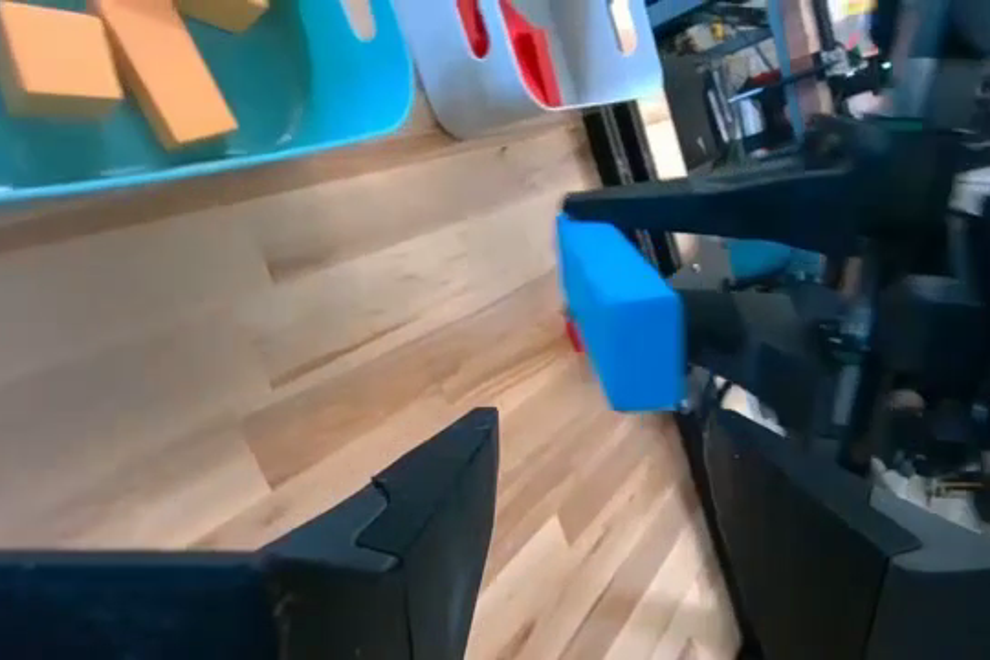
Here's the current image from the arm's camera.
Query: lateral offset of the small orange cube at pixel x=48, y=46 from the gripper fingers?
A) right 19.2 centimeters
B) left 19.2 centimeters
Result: B
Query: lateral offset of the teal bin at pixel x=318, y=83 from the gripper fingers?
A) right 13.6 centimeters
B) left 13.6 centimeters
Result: B
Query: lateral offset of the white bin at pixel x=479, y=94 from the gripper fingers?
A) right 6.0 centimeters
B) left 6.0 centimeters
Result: B
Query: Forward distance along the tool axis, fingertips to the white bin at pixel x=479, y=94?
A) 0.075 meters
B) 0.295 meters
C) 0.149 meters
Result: B
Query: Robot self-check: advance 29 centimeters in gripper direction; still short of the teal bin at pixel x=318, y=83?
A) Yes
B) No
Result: B
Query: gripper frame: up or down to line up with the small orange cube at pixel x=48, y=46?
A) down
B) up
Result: B
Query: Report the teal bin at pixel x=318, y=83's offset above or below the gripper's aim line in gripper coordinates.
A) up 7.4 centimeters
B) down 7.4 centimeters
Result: A
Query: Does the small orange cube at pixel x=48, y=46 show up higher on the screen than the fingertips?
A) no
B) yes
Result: B
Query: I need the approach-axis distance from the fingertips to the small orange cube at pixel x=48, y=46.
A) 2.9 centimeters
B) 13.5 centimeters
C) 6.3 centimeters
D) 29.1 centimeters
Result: B
